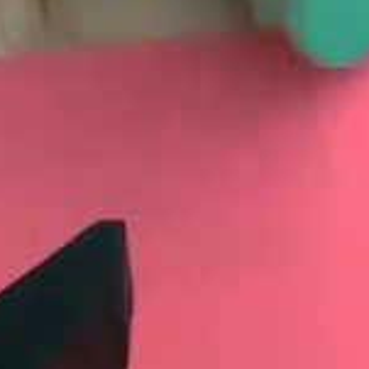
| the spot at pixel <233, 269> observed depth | 26 centimeters. |
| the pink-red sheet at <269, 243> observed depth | 27 centimeters. |
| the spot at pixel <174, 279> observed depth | 26 centimeters. |
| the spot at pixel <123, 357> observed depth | 10 centimeters. |
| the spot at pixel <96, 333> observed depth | 8 centimeters. |
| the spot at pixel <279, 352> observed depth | 25 centimeters. |
